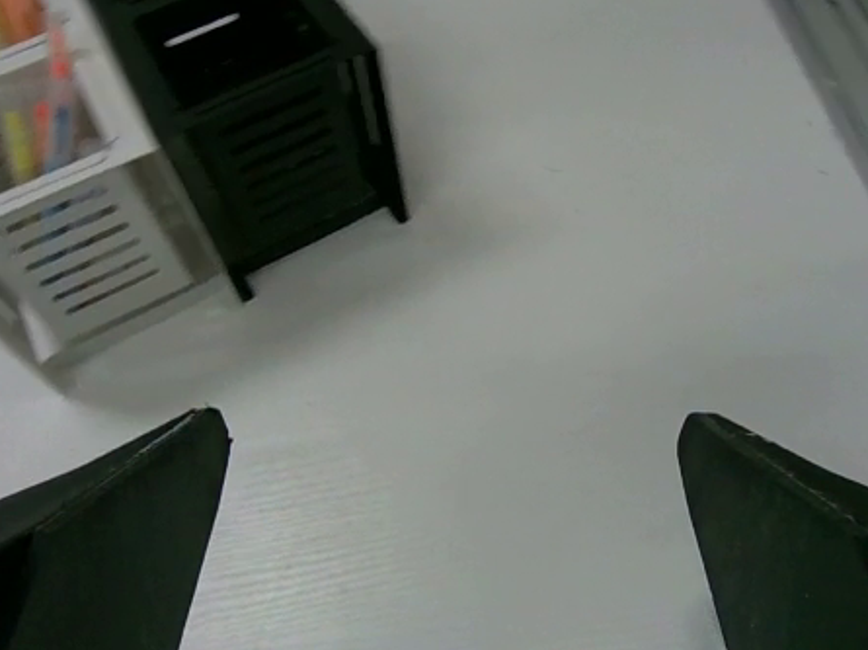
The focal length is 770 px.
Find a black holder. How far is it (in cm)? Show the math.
Pixel: (268, 108)
Edges: (146, 116), (347, 16)
Size in the image = √((347 - 146)² + (116 - 16)²) = 225 px
Physical size ≈ 10.3 cm
Distance from the camera = focal length × physical size / size in the image = 770 × 10.3 / 225 = 35.2 cm
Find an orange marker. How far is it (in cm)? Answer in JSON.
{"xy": [16, 2], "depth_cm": 39.8}
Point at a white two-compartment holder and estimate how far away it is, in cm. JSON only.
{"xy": [45, 227], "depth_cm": 33.4}
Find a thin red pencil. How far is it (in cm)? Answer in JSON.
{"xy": [61, 81], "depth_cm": 35.2}
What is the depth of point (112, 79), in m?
0.35
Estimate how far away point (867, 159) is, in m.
0.48
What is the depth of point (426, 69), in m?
0.52
